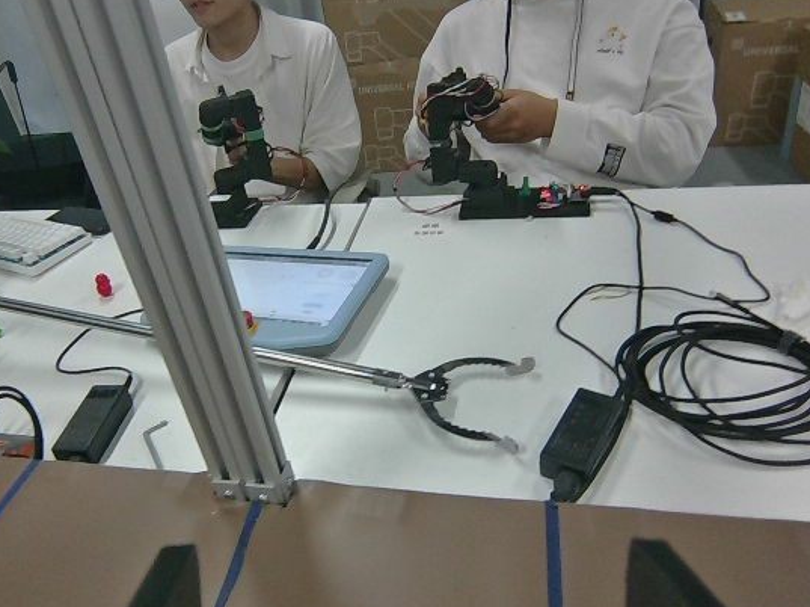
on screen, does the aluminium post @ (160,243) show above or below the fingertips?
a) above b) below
a
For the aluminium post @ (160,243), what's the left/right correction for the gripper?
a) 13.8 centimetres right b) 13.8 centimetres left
b
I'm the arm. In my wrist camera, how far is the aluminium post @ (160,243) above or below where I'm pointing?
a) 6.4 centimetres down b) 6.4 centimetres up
b
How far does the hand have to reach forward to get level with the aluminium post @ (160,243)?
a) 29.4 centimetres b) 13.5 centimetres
a
